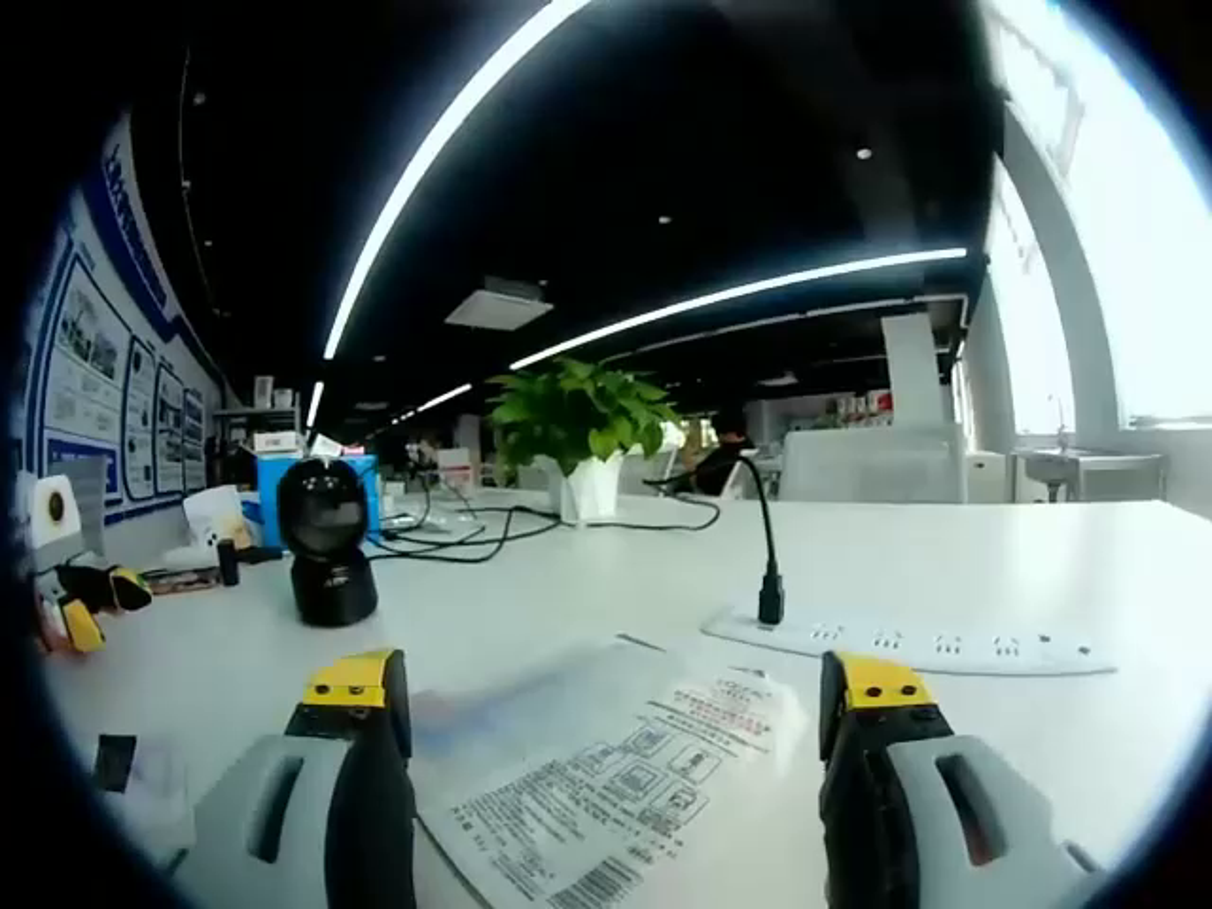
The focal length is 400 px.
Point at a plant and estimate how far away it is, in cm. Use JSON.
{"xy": [574, 411], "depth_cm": 69.6}
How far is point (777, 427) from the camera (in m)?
5.420
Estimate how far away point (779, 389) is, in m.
5.401
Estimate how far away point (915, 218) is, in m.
2.191
